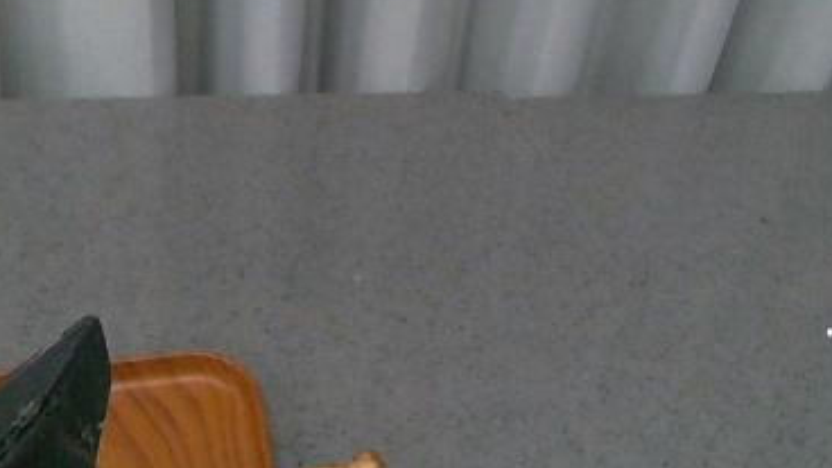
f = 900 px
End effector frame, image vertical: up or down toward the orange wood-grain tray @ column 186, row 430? Down
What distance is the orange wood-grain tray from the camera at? 407 millimetres
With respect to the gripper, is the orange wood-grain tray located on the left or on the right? Left
